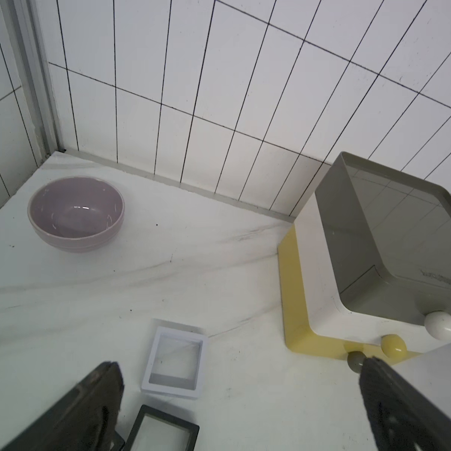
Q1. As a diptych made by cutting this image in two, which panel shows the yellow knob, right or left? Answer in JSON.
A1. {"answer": "right"}

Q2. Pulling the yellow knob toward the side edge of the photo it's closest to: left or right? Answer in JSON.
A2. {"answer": "right"}

